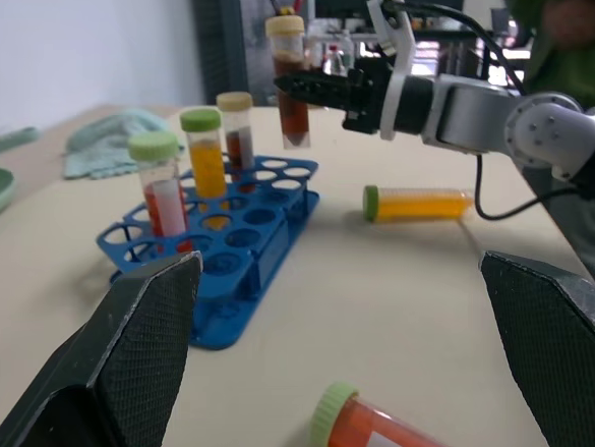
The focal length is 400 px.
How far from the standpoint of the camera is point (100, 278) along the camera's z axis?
337 mm

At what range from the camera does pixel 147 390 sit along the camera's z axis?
6.9 cm

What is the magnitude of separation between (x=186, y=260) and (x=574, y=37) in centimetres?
99.3

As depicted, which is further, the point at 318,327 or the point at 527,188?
the point at 527,188

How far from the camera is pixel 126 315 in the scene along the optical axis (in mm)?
66

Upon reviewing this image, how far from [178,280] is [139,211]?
288 mm

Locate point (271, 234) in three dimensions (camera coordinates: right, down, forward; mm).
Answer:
(-20, 9, 311)

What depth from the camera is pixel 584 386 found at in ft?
0.21

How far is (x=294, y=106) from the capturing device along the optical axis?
1.220 feet

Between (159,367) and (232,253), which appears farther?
(232,253)

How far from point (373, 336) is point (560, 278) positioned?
0.21m

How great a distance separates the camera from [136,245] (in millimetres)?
301

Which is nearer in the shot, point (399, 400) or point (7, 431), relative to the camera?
point (7, 431)

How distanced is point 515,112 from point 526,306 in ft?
0.88

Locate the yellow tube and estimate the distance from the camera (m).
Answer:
(426, 202), 0.404 m

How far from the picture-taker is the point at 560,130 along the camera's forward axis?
0.28m

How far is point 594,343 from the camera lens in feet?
0.20

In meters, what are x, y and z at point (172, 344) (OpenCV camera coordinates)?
(-0.025, 0.025, 0.081)
